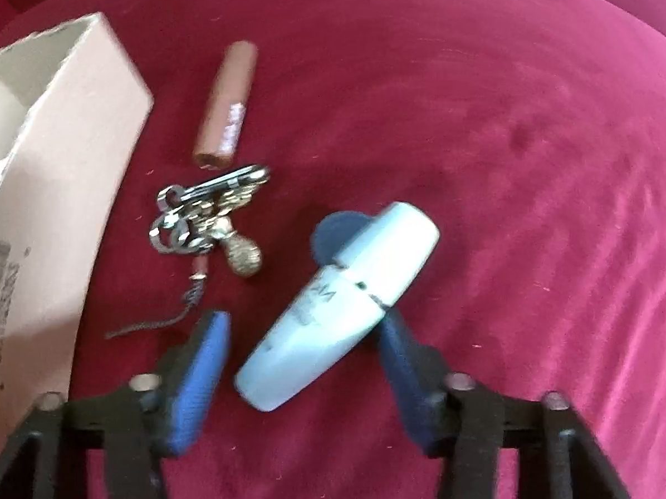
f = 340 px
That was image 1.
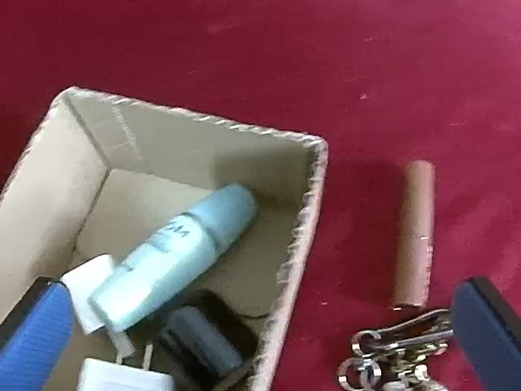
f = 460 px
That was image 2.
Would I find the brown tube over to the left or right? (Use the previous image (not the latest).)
Left
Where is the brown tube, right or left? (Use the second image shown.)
Right
